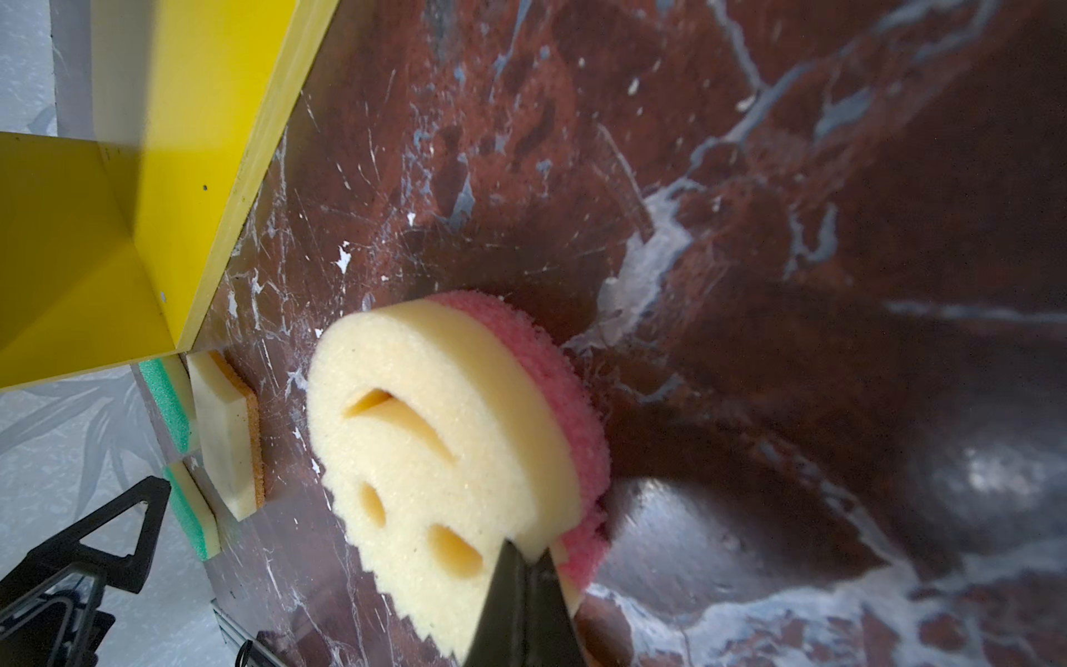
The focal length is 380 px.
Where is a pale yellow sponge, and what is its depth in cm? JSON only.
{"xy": [228, 406], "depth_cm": 26.1}
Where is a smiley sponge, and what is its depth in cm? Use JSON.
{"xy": [457, 434], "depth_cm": 8.9}
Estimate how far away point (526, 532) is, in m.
0.085
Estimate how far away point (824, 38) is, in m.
0.065
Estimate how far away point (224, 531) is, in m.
0.460
